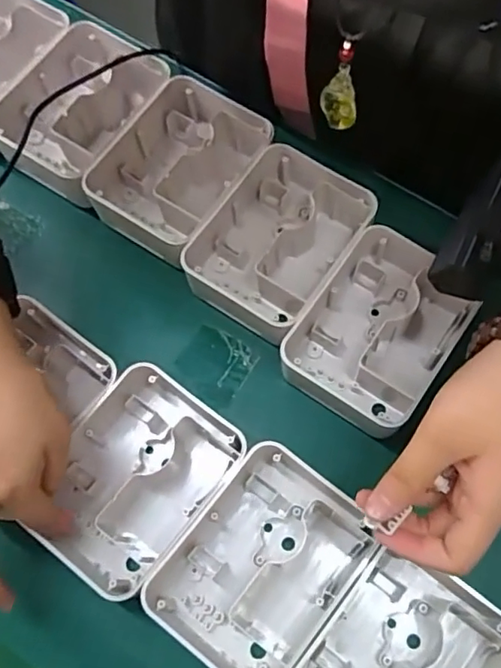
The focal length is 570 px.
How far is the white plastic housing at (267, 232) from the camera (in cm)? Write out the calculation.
Opposite edges: (329, 169), (221, 312)
Physical size: about 13.3 cm
Size in the image = sqrt((329 - 221)^2 + (312 - 169)^2) = 179 px
Depth = focal length * physical size / size in the image = 570 * 13.3 / 179 = 42.4 cm
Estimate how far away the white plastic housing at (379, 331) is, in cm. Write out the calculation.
Opposite edges: (428, 250), (325, 407)
Physical size: about 13.6 cm
Size in the image = sqrt((428 - 325)^2 + (407 - 250)^2) = 188 px
Depth = focal length * physical size / size in the image = 570 * 13.6 / 188 = 41.2 cm
